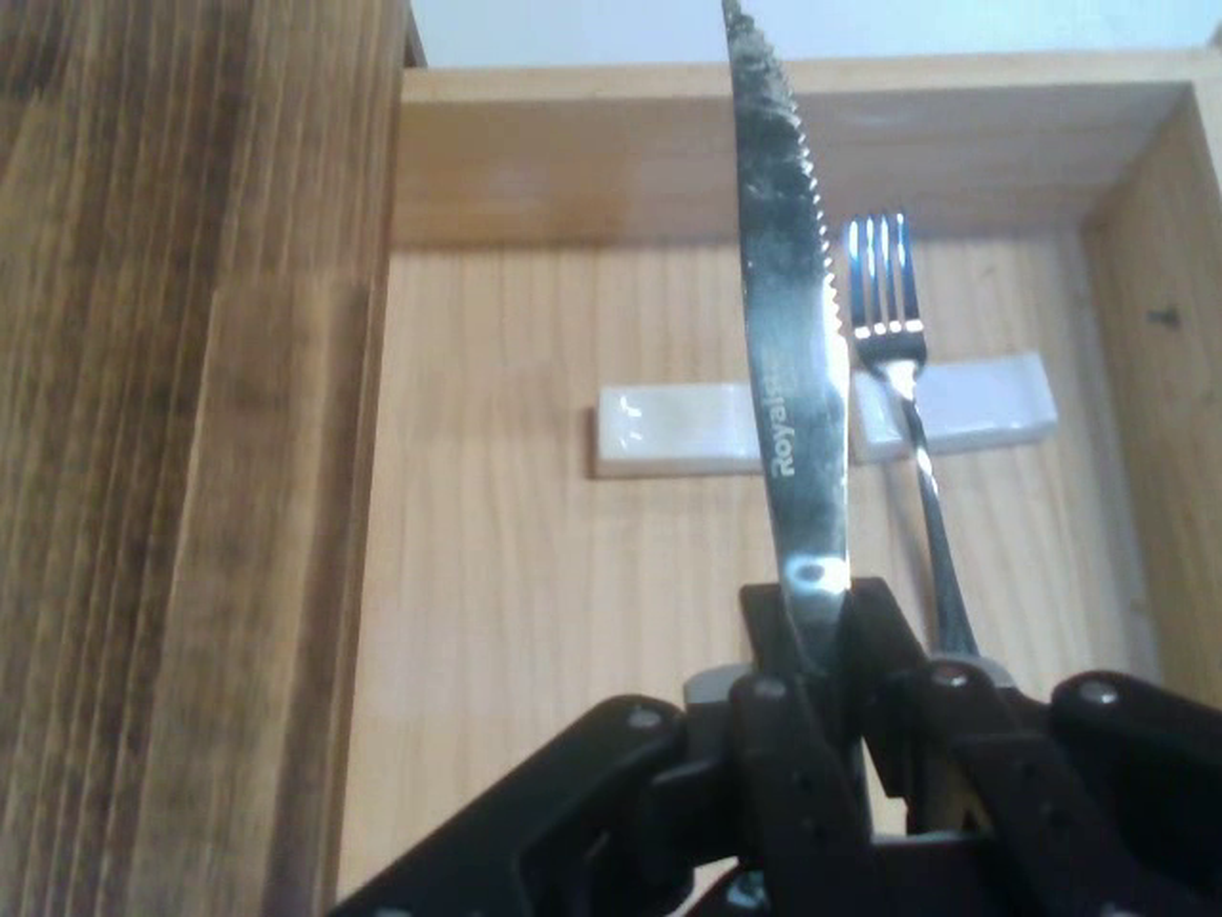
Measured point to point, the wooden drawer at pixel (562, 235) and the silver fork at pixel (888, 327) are 0.143 m apart.
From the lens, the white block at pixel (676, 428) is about 0.439 m away.
